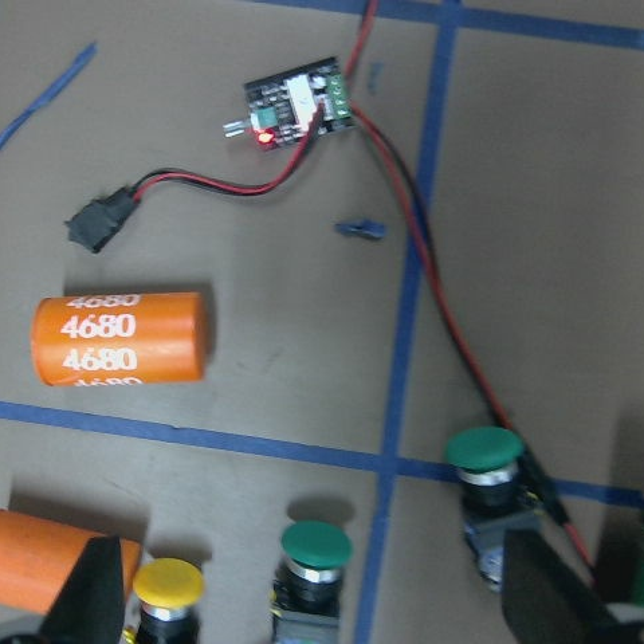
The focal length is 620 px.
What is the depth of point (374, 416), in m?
0.344
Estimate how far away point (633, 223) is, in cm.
32.6
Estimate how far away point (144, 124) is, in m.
0.328
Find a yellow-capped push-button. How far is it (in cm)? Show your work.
Pixel: (169, 584)
Edges: (133, 584), (203, 584)
Apparent size = 203 − 133 = 70 px
True size ≈ 3.7 cm
Distance from the camera = focal length × true size ÷ apparent size = 620 × 3.7 ÷ 70 = 32.8 cm
